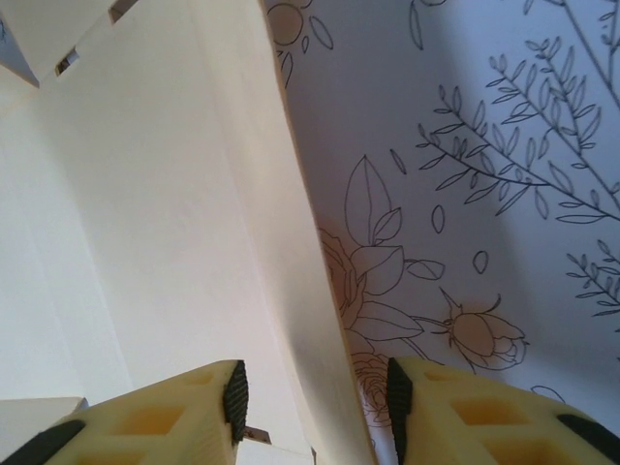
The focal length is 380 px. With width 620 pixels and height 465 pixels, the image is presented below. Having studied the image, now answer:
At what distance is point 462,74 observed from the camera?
0.093 metres

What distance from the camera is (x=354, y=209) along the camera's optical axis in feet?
0.366

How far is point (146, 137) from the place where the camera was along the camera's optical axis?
0.127m

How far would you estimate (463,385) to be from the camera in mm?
73

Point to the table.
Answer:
(465,145)

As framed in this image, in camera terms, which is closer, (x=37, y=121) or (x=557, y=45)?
(x=557, y=45)

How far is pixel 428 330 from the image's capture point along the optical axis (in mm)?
109

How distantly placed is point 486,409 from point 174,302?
119 millimetres

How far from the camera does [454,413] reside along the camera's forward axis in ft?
0.212

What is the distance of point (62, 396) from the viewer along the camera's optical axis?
0.654 ft

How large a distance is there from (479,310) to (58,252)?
0.184 metres

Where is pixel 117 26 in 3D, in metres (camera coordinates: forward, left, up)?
(0.122, 0.064, 0.067)

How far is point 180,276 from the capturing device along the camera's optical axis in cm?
14.6

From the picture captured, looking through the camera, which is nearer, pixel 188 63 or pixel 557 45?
pixel 557 45

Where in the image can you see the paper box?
(145, 242)

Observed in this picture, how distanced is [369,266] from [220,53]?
7.3 cm

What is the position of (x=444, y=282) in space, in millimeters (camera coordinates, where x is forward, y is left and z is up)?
(105, -36, -14)

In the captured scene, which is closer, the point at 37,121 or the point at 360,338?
the point at 360,338

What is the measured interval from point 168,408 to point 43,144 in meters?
0.151
